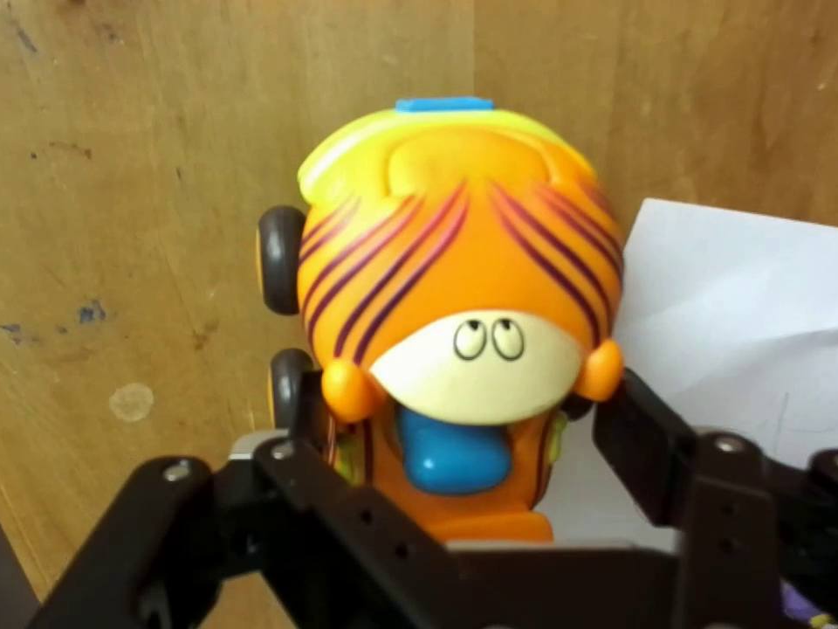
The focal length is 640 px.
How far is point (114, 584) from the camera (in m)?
0.087
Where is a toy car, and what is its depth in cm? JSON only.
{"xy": [441, 269], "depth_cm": 13.0}
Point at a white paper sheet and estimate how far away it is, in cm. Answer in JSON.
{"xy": [759, 333], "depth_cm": 23.5}
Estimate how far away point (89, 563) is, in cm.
9.1
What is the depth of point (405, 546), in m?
0.088
